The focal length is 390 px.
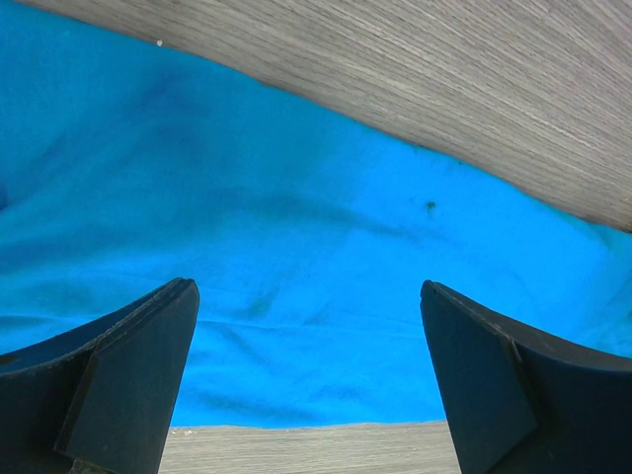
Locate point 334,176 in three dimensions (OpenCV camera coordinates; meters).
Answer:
(0.009, -0.032, 0.200)

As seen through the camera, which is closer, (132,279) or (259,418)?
(132,279)

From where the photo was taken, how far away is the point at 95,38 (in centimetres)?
14.2

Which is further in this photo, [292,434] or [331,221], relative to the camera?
[292,434]

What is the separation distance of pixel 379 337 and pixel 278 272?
9.1 cm

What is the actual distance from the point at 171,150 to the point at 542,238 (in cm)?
25.3

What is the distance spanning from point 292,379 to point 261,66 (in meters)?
0.181

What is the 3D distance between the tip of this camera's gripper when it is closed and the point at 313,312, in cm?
8.4

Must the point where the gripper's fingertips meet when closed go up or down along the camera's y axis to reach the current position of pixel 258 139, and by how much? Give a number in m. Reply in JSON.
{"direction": "up", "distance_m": 0.064}

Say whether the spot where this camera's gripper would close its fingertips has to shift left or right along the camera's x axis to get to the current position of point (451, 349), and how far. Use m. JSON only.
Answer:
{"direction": "right", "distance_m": 0.044}

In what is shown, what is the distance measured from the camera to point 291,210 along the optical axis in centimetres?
19.9

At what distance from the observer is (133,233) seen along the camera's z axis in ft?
0.575

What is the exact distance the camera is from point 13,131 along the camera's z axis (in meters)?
0.144

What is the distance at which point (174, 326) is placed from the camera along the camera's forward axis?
122 millimetres

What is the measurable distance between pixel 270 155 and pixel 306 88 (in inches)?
1.38

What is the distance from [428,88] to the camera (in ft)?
0.658

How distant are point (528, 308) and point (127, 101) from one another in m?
0.308

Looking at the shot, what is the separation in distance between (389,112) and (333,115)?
0.032m

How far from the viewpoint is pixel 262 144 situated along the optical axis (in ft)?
0.592

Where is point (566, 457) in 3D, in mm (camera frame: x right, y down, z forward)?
(44, 39, 68)

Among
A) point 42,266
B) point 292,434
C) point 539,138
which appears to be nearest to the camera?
point 42,266

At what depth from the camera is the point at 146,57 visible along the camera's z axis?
0.493 ft

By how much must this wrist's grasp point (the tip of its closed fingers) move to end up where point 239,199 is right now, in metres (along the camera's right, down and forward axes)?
(-0.034, -0.037, 0.038)

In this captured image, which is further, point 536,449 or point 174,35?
point 174,35

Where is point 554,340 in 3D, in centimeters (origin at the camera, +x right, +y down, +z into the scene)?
(5.4, 2.3, 8.7)

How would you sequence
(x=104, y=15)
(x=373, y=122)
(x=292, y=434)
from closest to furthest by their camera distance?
(x=104, y=15) → (x=373, y=122) → (x=292, y=434)

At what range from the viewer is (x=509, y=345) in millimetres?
83
